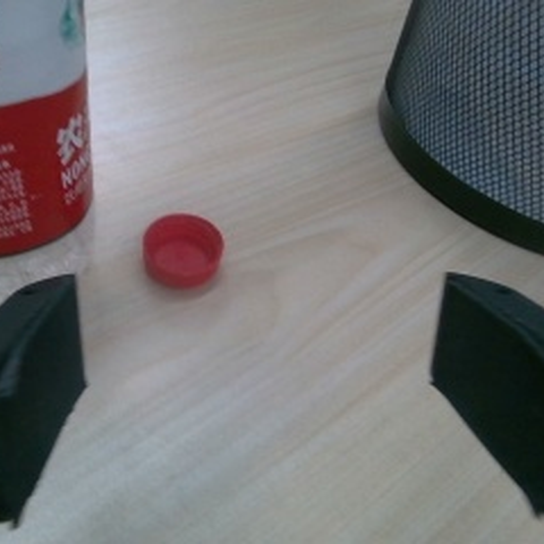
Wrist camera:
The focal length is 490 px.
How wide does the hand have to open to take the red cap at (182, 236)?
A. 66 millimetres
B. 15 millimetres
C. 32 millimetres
C

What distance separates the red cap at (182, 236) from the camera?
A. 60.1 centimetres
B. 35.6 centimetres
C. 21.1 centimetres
C

